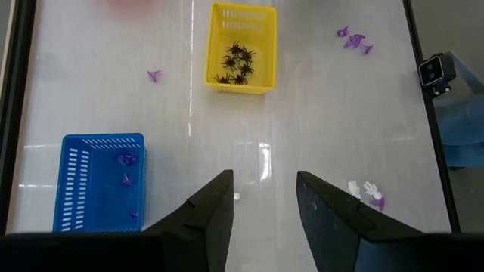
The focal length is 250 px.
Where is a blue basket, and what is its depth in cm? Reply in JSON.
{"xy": [100, 203], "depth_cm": 38.2}
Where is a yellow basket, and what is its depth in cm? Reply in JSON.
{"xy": [243, 23], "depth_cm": 44.4}
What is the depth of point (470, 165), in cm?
96.9
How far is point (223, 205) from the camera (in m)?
0.077
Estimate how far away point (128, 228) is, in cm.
37.6
